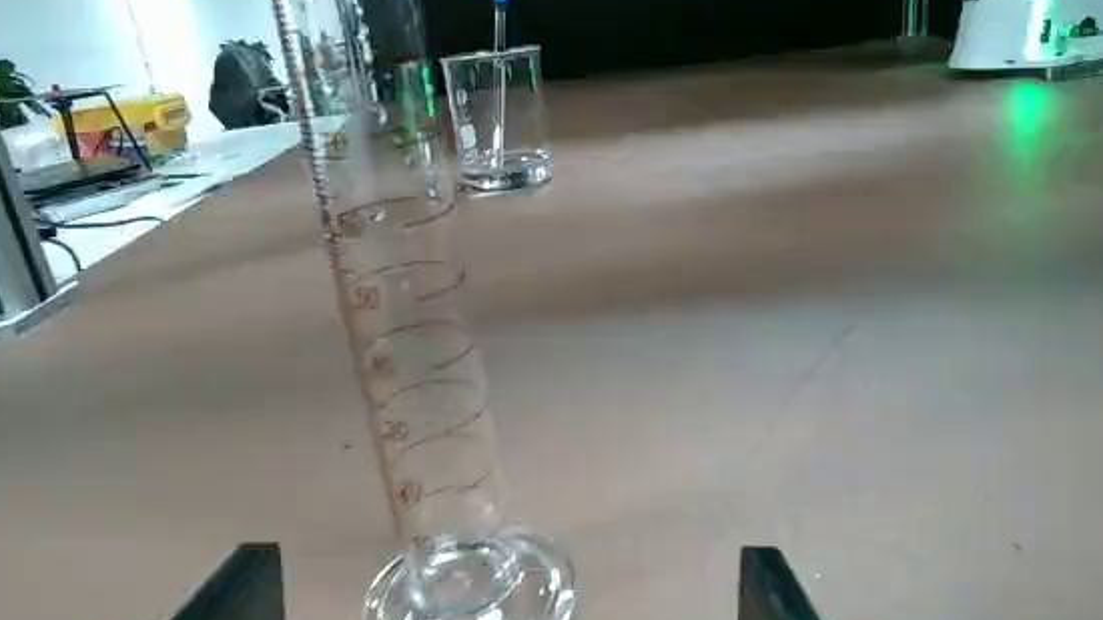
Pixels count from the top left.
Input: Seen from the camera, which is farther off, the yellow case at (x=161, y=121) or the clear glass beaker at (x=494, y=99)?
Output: the yellow case
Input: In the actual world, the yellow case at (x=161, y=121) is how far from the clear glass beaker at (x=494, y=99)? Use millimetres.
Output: 785 mm
